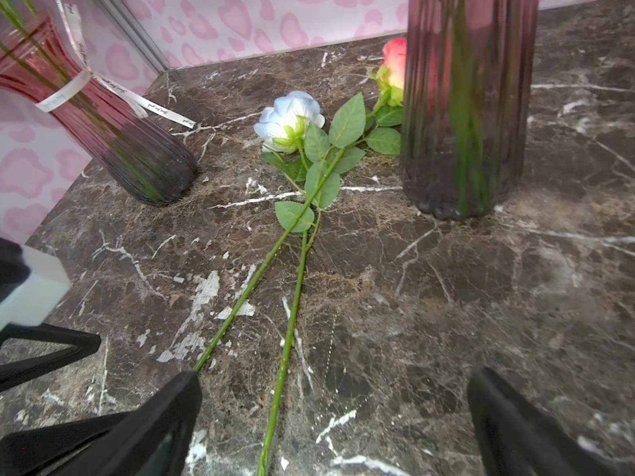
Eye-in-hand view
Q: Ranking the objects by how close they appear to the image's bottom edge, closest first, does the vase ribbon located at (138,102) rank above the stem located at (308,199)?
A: No.
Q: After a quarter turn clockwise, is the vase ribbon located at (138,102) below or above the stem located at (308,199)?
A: Above.
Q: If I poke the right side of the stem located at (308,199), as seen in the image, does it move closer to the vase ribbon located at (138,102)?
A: Yes.
